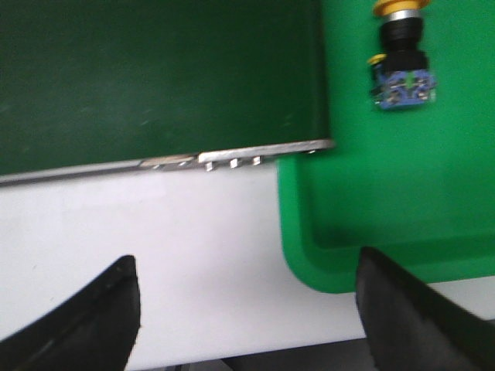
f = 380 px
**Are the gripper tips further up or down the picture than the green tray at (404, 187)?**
The gripper tips are further down in the picture.

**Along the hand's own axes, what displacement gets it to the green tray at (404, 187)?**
Move 11.5 cm right, 3.7 cm down and 16.7 cm forward.

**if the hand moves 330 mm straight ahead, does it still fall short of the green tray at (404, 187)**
no

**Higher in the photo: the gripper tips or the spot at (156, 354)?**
In the photo, the gripper tips appear higher than the spot at (156, 354).

